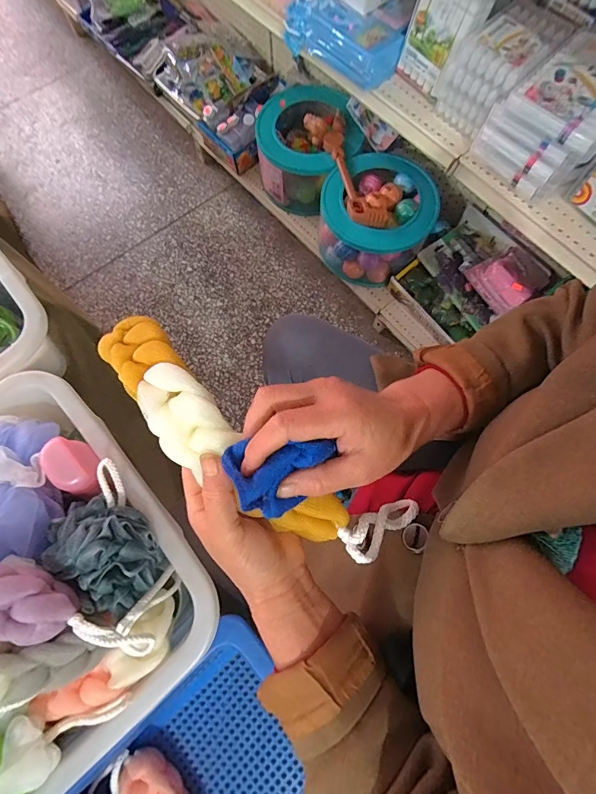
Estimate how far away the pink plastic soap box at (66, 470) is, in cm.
44.6
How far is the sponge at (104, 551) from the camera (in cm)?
41.4
